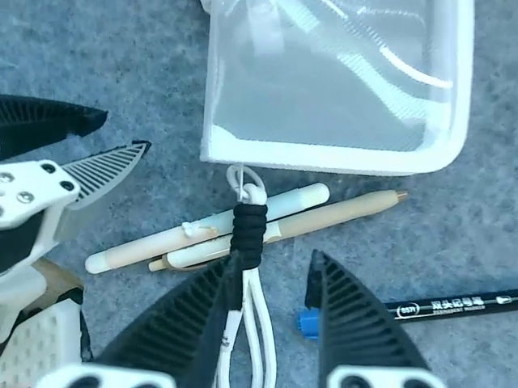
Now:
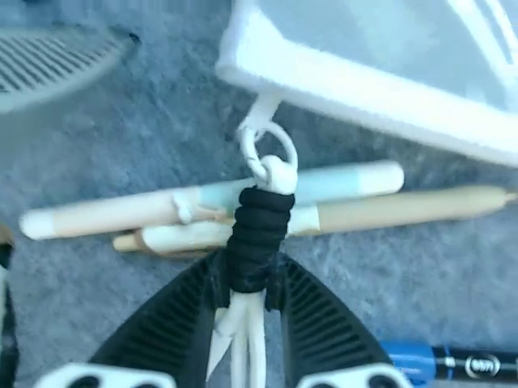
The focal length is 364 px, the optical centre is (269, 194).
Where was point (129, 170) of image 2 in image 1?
[153, 222]
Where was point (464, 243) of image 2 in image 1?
[381, 230]
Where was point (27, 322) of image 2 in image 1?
[98, 339]
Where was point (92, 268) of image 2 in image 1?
[138, 294]
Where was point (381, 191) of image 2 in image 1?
[316, 204]
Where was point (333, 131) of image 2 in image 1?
[281, 173]
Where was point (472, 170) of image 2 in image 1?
[374, 182]
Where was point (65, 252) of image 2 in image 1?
[118, 286]
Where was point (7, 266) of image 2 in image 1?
[80, 302]
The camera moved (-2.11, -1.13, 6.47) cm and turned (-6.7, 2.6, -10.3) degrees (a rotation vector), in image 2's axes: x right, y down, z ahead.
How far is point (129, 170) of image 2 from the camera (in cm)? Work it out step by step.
Same point in image 1: (153, 222)
Lens distortion: small
Without the rotation = (153, 222) rotated by (6.7, -2.6, 10.3) degrees = (135, 157)
Disparity in y = 157 - 170 = -13 px
Pixels from centre = 157 - 194 = -37 px
Depth = (focal length * move down - pixels from centre * move ahead) / disparity = (364 * (-1.13) - (-37) * 6.47) / (-13) = (-411.32 - (-239.39)) / (-13) = -171.93 / (-13) = 13.2 cm
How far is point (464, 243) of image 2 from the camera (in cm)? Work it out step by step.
Same point in image 1: (381, 230)
Lens distortion: small
Without the rotation = (381, 230) rotated by (6.7, -2.6, 10.3) degrees = (358, 205)
Disparity in x = 358 - 464 = -106 px
Pixels from centre = 358 - 269 = 89 px
Depth = (focal length * move right - pixels from centre * move ahead) / disparity = (364 * (-2.11) - 89 * 6.47) / (-106) = (-768.04 - 575.83) / (-106) = -1343.87 / (-106) = 12.7 cm
